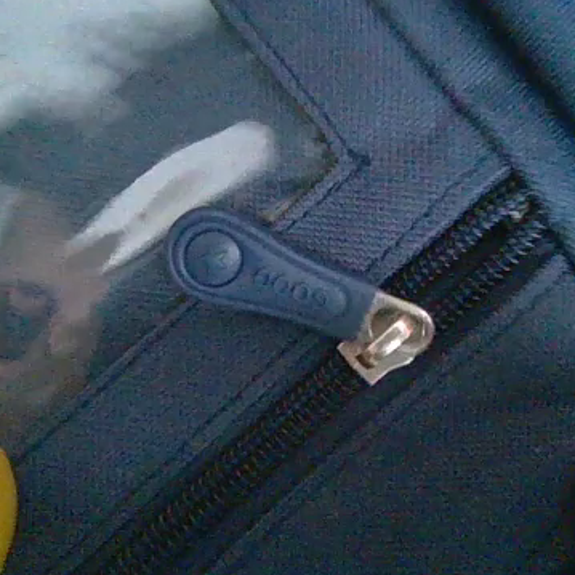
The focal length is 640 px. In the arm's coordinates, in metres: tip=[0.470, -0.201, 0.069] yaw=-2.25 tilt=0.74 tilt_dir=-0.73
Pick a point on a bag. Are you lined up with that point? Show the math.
Bag: pixel (471, 98)
Spot straight below the gripper: (294, 480)
Gap right in the image ≈ 0.026 m
Gap up in the image ≈ 0.055 m
Image right, in the arm's axes = (cos(yaw), sin(yaw)) = (cos(-2.25), sin(-2.25)) = (-0.628, -0.778)
Image up, in the arm's axes = (-sin(yaw), cos(yaw)) = (0.778, -0.628)
Move = gap right × image right + gap up × image up = 0.026 × (-0.628, -0.778) + 0.055 × (0.778, -0.628) = (0.026, -0.055) m
New position = tip + move = (0.470, -0.201) + (0.026, -0.055) = (0.496, -0.256) m
Length of the move = √(0.026² + (-0.055)²) = 0.061 m
Lined up (within 0.02 m)? 0.061 ≥ 0.02, so no
